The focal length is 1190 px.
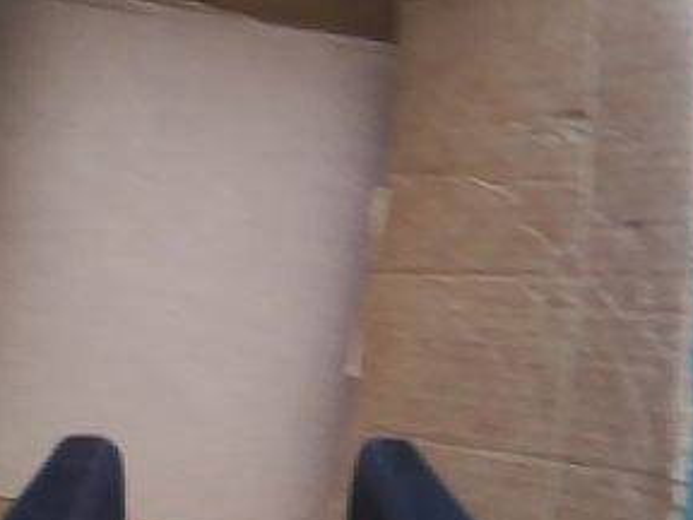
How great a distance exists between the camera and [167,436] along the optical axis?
38.7 cm

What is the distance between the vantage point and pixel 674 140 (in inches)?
11.25

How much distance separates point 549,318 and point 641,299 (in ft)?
0.072

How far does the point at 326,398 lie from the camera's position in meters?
0.392

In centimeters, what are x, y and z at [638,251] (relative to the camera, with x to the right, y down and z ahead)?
(6.7, -0.2, 28.5)

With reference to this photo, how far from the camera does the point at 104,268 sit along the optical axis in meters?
0.397

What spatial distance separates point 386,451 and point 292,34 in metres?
0.315

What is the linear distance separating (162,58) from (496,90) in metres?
0.137

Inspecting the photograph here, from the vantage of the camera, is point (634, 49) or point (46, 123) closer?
point (634, 49)

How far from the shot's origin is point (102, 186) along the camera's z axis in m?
0.402

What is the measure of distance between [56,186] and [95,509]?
0.315 metres

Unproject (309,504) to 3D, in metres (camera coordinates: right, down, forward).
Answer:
(-0.012, 0.078, 0.385)

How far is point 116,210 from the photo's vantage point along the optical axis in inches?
15.78

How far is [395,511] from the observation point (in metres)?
0.103

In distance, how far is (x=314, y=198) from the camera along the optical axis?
40.5 cm
